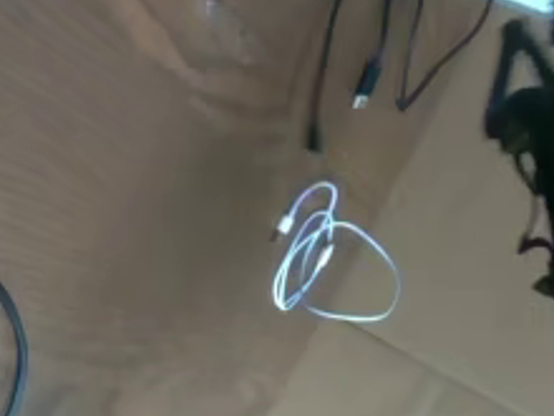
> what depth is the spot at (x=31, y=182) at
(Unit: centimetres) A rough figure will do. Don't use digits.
thirty-eight centimetres
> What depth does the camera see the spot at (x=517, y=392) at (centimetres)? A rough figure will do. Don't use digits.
eighty-six centimetres
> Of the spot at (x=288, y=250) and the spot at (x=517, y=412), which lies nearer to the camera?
the spot at (x=288, y=250)
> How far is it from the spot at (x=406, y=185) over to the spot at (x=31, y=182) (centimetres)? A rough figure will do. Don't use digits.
sixty-two centimetres
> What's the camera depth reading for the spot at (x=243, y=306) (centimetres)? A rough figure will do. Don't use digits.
seventy centimetres
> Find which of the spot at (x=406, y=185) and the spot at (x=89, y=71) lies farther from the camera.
the spot at (x=406, y=185)
